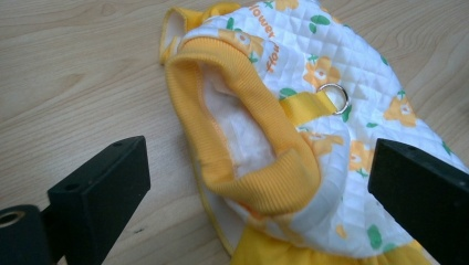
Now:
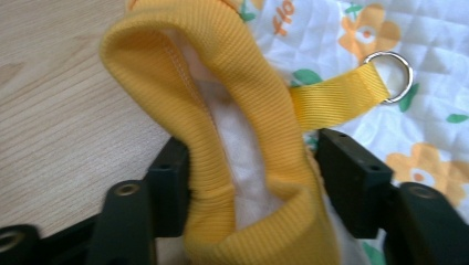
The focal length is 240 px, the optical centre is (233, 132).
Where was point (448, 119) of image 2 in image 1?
[367, 126]
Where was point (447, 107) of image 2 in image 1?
[366, 119]
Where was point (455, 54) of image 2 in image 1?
[370, 89]
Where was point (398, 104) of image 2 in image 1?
[341, 116]
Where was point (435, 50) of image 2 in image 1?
[359, 86]
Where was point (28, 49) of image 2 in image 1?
[87, 64]
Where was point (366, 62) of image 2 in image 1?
[321, 89]
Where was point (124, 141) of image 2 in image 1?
[157, 131]
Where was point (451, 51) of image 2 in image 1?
[368, 87]
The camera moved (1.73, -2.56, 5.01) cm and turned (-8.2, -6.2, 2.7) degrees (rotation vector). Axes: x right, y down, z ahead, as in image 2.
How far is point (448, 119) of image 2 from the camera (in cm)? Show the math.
Match in image 1: (367, 126)
Lens distortion: small
Corrected for the turn = (367, 126) rotated by (8.2, 6.2, -2.7) degrees = (405, 82)
Parallax in x = 405 - 448 = -43 px
Pixels from centre = 405 - 233 = 172 px
Depth = (focal length * move right - pixels from centre * move ahead) / parallax = (240 * 1.73 - 172 * 5.01) / (-43) = (415.2 - 861.72) / (-43) = -446.52 / (-43) = 10.4 cm
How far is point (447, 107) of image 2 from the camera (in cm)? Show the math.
Match in image 1: (366, 119)
Lens distortion: small
Corrected for the turn = (366, 119) rotated by (8.2, 6.2, -2.7) degrees = (404, 74)
Parallax in x = 404 - 447 = -43 px
Pixels from centre = 404 - 233 = 171 px
Depth = (focal length * move right - pixels from centre * move ahead) / parallax = (240 * 1.73 - 171 * 5.01) / (-43) = (415.2 - 856.71) / (-43) = -441.51 / (-43) = 10.3 cm
